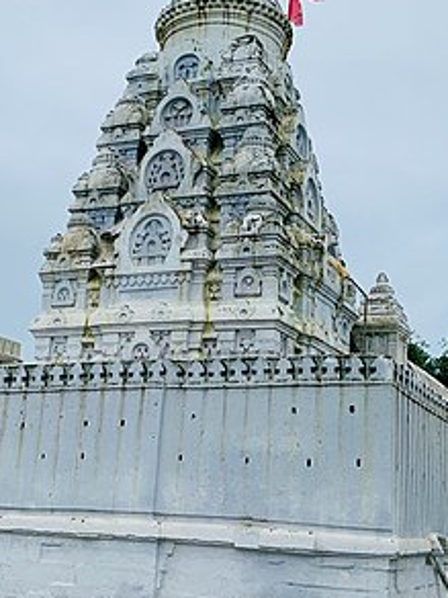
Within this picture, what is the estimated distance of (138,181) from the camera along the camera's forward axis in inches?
1114

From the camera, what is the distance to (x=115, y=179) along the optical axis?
92.7 feet

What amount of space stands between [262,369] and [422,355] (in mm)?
31444

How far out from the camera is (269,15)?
3032cm

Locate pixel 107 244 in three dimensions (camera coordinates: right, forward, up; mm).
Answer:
(-3449, 27685, 1607)

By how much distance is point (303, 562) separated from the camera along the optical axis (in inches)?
564

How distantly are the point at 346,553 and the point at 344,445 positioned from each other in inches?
64.0

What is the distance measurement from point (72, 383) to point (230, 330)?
26.7 ft

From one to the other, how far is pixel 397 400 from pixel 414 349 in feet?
96.7

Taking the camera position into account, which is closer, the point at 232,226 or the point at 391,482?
the point at 391,482

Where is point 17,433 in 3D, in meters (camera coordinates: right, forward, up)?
(-3.83, 17.36, -2.48)

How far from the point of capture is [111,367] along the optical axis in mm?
16814

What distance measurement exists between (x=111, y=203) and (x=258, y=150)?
478 cm

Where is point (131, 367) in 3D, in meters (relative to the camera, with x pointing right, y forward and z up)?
(-1.63, 16.58, -1.21)

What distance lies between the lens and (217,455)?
15.5m

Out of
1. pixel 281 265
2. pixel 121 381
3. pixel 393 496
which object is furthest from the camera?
pixel 281 265

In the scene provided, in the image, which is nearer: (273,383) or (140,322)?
(273,383)

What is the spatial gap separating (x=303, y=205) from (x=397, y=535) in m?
15.7

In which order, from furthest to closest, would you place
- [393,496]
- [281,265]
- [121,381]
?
[281,265] → [121,381] → [393,496]

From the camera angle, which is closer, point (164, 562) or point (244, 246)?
point (164, 562)

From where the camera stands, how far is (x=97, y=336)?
2637cm

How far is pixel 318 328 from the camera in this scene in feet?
88.6

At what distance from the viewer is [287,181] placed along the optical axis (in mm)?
27893
